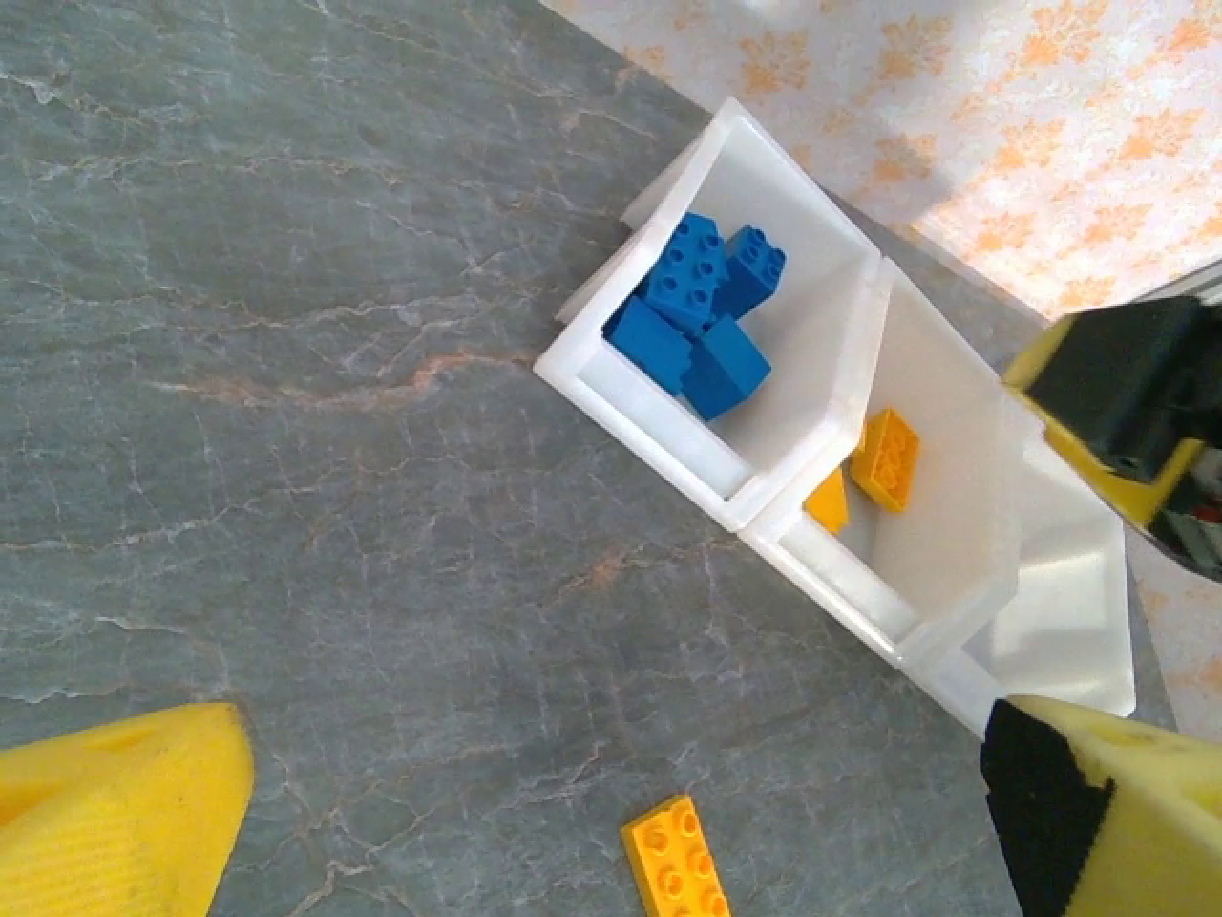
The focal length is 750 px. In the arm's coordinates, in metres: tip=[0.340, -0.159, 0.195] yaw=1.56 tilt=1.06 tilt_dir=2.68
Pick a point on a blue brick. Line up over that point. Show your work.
Blue brick: at (728, 371)
Where the gripper would land: (256, 790)
Gap right in the picture: about 0.177 m
Gap up in the picture: about 0.193 m
Picture right, in the arm's axes = (cos(yaw), sin(yaw)) = (cos(1.56), sin(1.56)) = (0.011, 1.000)
Picture up, in the arm's axes = (-sin(yaw), cos(yaw)) = (-1.000, 0.011)
Move = gap right * picture right + gap up * picture up = 0.177 * (0.011, 1.000) + 0.193 * (-1.000, 0.011) = (-0.191, 0.179) m
Goal = tip + move = (0.340, -0.159) + (-0.191, 0.179) = (0.149, 0.020) m
Distance to move = sqrt((-0.191)^2 + 0.179^2) = 0.262 m
Lined up before the move (within 0.02 m)? 0.262 >= 0.02, so no
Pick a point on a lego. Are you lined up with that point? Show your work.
Lego: at (663, 841)
Where the gripper would land: (256, 790)
Gap right in the picture: about 0.148 m
Gap up in the picture: about -0.015 m
Picture right, in the arm's axes = (cos(yaw), sin(yaw)) = (cos(1.56), sin(1.56)) = (0.011, 1.000)
Picture up, in the arm's axes = (-sin(yaw), cos(yaw)) = (-1.000, 0.011)
Move = gap right * picture right + gap up * picture up = 0.148 * (0.011, 1.000) + (-0.015) * (-1.000, 0.011) = (0.017, 0.148) m
Goal = tip + move = (0.340, -0.159) + (0.017, 0.148) = (0.357, -0.011) m
Distance to move = sqrt(0.017^2 + 0.148^2) = 0.149 m
Lined up (within 0.02 m)? 0.149 >= 0.02, so no
